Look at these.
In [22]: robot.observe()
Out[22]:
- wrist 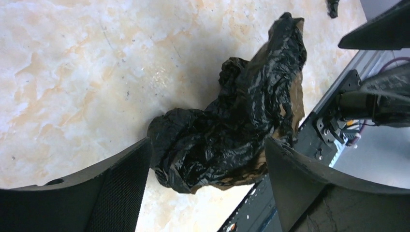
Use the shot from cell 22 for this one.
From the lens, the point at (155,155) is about 8.9 inches away.
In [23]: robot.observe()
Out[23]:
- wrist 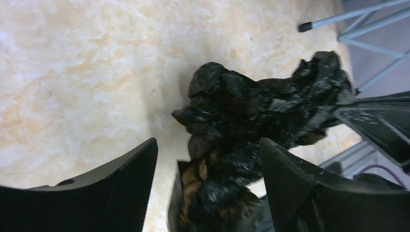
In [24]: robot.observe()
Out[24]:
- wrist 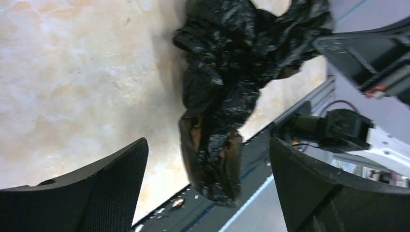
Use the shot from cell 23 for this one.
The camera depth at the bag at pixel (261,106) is 8.5 inches.
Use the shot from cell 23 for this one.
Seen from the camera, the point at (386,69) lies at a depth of 21.2 inches.
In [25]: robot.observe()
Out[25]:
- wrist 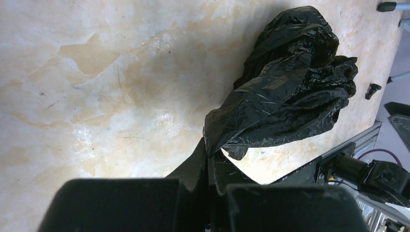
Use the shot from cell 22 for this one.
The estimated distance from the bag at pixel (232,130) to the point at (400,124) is 12.8 inches.
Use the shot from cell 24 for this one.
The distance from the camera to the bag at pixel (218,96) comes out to 9.0 inches.
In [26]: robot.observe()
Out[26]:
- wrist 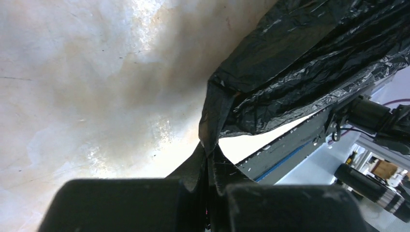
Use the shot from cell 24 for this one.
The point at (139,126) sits 9.8 inches from the camera.
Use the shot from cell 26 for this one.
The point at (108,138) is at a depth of 5.2 inches.
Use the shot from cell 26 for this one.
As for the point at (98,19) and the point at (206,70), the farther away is the point at (206,70).
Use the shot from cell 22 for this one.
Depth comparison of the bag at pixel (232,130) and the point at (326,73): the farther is the point at (326,73).
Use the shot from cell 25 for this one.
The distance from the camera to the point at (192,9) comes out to 8.1 inches.
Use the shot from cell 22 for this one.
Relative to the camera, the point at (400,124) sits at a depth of 13.6 inches.
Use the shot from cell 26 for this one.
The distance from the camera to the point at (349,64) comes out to 6.4 inches.
